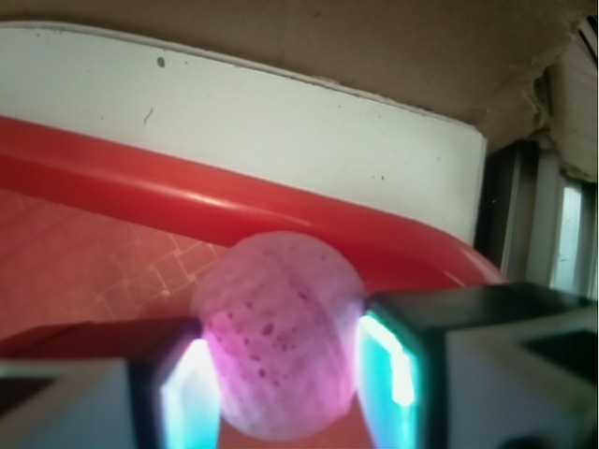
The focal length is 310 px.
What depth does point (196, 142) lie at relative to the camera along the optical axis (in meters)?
0.097

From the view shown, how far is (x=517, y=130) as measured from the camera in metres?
0.095

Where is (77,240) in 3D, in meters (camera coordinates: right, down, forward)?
(-0.058, 0.003, 0.084)

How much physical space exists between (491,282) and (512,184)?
0.050 m

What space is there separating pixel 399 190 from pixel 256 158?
4.8 centimetres

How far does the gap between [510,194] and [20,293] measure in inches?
6.21

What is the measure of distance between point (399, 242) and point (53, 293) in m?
0.093

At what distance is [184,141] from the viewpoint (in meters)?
0.097

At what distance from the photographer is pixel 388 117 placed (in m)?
0.105

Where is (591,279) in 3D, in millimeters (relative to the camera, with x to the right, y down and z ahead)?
(95, 16, 86)

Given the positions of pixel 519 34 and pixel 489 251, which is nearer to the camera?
pixel 519 34

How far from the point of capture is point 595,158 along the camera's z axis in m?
0.083

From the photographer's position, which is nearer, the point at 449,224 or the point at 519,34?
the point at 519,34

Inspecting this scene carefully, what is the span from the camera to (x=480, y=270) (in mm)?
74

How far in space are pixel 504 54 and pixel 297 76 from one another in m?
0.061

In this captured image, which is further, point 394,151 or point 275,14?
point 394,151

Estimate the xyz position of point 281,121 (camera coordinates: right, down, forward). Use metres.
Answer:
(-0.001, -0.035, 0.101)

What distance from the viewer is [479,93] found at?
92mm

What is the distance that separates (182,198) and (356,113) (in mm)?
66

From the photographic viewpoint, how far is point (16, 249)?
0.082 metres

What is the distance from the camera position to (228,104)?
10.0cm
